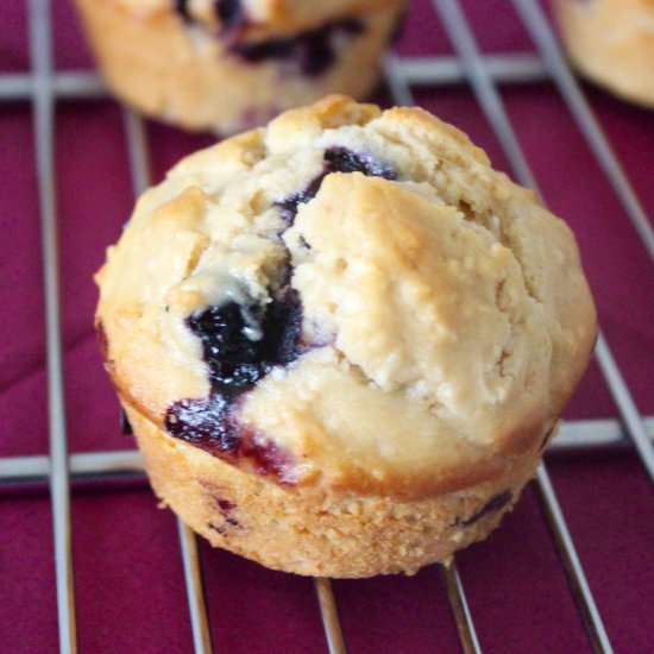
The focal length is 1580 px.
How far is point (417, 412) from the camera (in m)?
0.221
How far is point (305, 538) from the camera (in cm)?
23.1
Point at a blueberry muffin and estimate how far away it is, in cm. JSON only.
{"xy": [343, 339], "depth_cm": 22.0}
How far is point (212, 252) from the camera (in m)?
0.232
